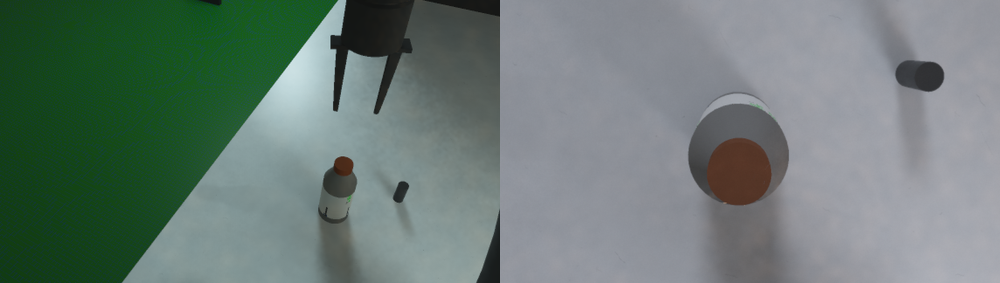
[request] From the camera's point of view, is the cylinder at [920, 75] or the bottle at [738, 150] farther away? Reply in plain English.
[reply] The cylinder is farther.
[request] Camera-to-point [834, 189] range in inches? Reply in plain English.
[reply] 15.5 inches, roughly.
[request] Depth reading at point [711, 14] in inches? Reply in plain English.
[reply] I'd estimate 14.6 inches.
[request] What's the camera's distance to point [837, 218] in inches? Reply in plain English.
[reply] About 15.6 inches.
